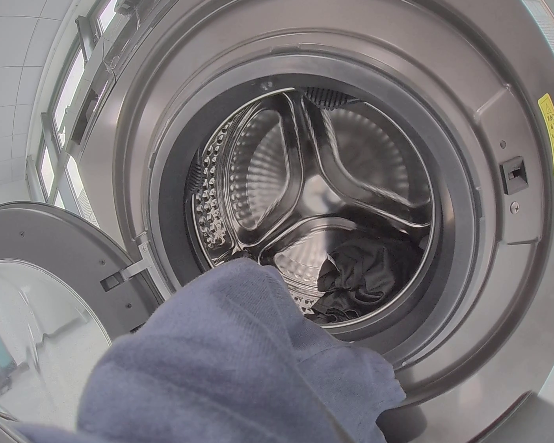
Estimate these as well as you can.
1. Quick check: how far is the point at (155, 301) from the point at (218, 189)? Report lengths in metres. A rough figure will do.
Around 0.32 m.
2. Is the point at (218, 189) or the point at (360, 134) the nearer one?
Looks like the point at (360, 134).
3. is the point at (359, 143) closer than 0.2 m to the camera
Answer yes or no.
No
4. Looking at this photo, what's the depth of the point at (112, 265)? Report lengths in metres. A rough figure will do.
About 0.20 m.
5. is the point at (303, 191) more distant from the lens than the point at (328, 291)
Answer yes or no.
Yes
6. What's the depth of the point at (155, 301) in this frame? Report lengths in metres. A rough figure will do.
Approximately 0.24 m.
